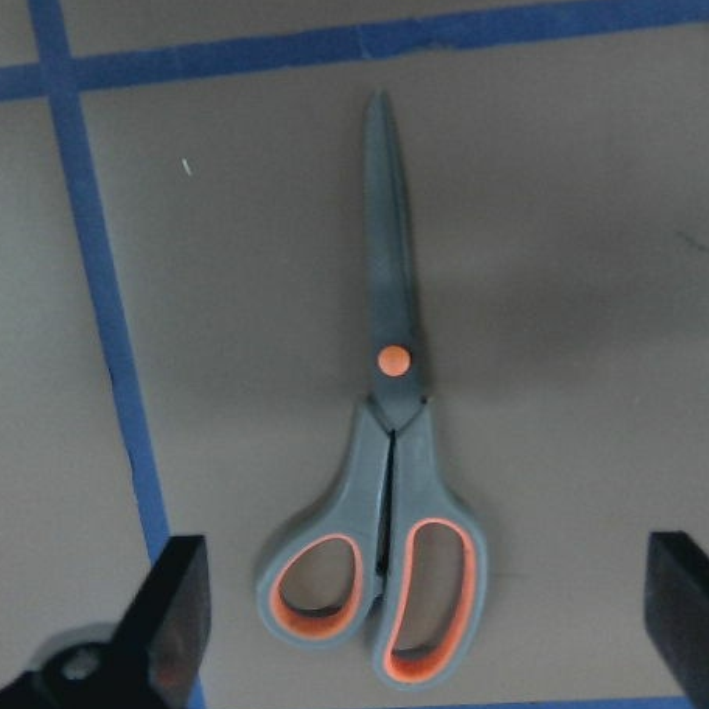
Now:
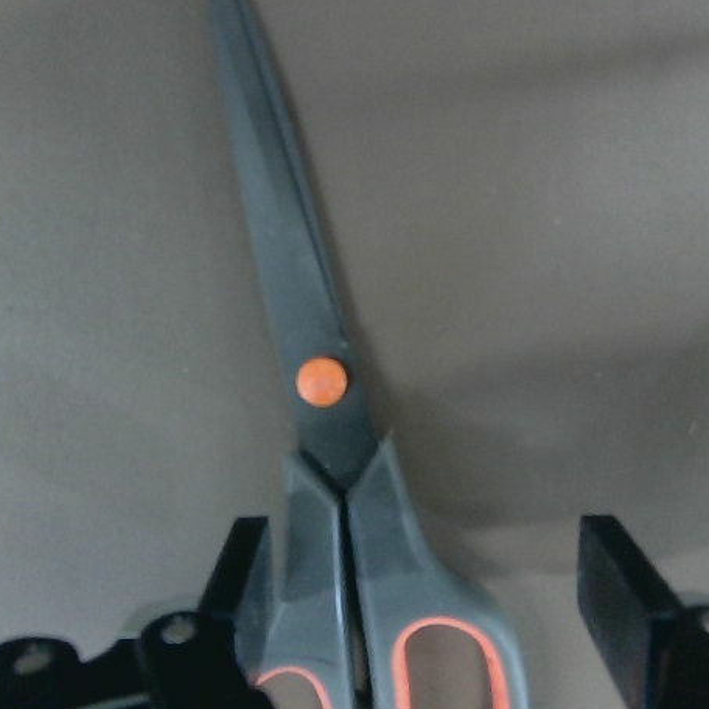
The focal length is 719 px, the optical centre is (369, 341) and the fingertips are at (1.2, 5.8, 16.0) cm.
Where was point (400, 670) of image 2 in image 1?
[409, 548]
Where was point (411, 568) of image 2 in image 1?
[428, 487]
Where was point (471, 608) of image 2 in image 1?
[461, 515]
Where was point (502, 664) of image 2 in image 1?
[475, 554]
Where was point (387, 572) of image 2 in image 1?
[413, 487]
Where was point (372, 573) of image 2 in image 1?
[403, 486]
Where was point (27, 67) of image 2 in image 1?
[226, 152]
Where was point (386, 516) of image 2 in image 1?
[418, 453]
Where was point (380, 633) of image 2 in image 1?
[401, 523]
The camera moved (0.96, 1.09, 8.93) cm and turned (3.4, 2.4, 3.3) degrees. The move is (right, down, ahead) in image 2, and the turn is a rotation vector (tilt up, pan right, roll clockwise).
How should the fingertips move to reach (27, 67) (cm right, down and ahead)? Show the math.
In image 1: (226, 152)
Lens distortion: small
Corrected for the turn = (226, 152) rotated by (-3.4, -2.4, -3.3) degrees = (187, 205)
Shift in x = 187 - 27 = 160 px
Pixels from centre = 187 - 369 = -182 px
Depth = (focal length · move right - pixels from centre · move ahead) / shift = (719 · 0.96 - (-182) · 8.93) / 160 = (690.24 - (-1625.26)) / 160 = 2315.5 / 160 = 14.5 cm
Right of the camera = (x - centre x) · depth / focal length = (27 - 369) · 14.5 / 719 = -6.9 cm
Down from the camera = (y - centre y) · depth / focal length = (67 - 341) · 14.5 / 719 = -5.5 cm
From the fingertips = (right, down, depth) - fingertips = (-6.9, -5.5, 14.5) - (1.2, 5.8, 16.0) = (-8.1, -11.3, -1.5) cm
Between the fingers? no
